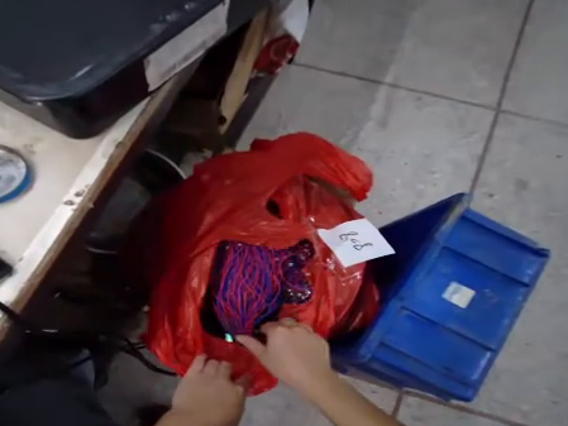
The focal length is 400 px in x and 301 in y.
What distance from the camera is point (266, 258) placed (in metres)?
0.53

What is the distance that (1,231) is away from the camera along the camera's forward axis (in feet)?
0.86

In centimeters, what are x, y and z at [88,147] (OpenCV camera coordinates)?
(-15.9, -7.2, 31.5)

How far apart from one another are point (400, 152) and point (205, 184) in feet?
2.92

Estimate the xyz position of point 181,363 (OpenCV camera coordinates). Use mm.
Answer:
(-119, 234, 436)

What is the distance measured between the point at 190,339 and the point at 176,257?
0.445 ft

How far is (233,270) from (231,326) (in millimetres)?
98

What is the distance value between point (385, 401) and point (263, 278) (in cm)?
66.3

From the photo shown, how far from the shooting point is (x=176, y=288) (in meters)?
0.46

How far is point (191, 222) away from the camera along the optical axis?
475 millimetres

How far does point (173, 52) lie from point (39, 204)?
186mm

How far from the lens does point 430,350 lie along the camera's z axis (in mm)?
554

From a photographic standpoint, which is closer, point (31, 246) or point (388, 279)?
point (31, 246)

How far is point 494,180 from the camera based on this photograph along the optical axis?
128.6 cm

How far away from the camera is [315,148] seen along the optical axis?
57.4 centimetres

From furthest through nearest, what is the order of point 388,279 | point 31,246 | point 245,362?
point 388,279
point 245,362
point 31,246

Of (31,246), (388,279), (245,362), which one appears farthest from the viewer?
(388,279)

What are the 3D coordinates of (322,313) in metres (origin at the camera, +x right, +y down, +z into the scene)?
(0.048, 0.172, 0.524)

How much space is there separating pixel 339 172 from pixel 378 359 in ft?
1.07

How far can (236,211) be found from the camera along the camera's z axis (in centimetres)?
50.1

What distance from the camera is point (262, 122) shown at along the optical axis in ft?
4.04
